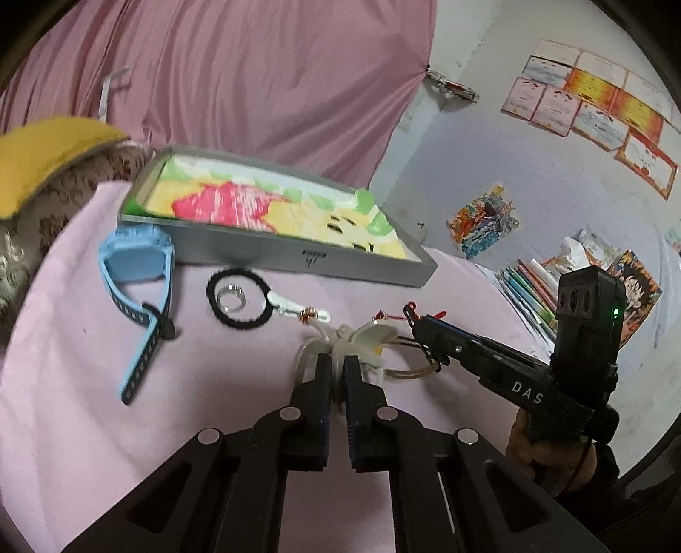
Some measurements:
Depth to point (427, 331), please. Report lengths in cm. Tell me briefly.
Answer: Approximately 17.9 cm.
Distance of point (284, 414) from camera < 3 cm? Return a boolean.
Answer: false
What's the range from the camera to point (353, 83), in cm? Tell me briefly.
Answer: Point (353, 83) sits about 98.2 cm away.
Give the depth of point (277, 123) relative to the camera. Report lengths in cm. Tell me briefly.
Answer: Point (277, 123) sits about 105.1 cm away.
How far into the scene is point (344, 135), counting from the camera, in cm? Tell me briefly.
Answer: Looks like 119.3 cm.
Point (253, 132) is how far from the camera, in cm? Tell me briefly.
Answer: 105.0 cm.
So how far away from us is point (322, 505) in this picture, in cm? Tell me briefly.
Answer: Its depth is about 10.3 cm.
